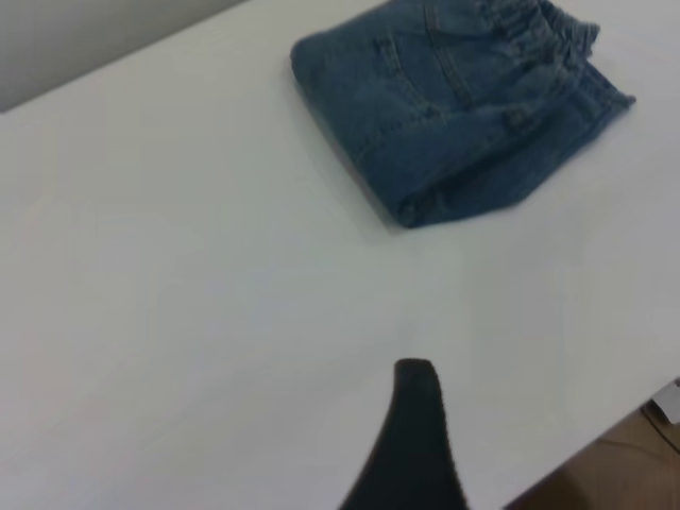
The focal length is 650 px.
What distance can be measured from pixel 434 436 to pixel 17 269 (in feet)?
1.837

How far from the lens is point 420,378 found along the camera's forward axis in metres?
0.116

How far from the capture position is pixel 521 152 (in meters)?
0.558

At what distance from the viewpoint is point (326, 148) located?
0.619 meters

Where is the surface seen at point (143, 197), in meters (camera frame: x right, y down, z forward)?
(-0.187, -0.061, 0.602)

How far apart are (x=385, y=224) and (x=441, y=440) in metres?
0.480

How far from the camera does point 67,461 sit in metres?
0.487

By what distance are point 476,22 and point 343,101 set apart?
5.84 inches

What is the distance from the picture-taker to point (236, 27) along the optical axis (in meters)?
0.710

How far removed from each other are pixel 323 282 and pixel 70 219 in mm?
241

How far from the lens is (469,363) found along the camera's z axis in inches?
19.98

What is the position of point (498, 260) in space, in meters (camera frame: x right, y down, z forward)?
(0.128, -0.002, 0.550)

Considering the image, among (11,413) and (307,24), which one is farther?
(307,24)

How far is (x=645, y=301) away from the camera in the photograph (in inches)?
20.65

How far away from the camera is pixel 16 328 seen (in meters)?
0.542

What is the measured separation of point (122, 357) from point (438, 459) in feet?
1.570

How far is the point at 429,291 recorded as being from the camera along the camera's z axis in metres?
0.540

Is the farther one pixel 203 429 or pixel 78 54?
pixel 78 54

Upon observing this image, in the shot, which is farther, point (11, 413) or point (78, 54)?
point (78, 54)

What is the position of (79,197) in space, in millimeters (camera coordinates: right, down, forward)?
(-247, -61, 606)

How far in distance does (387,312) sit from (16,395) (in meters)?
0.298
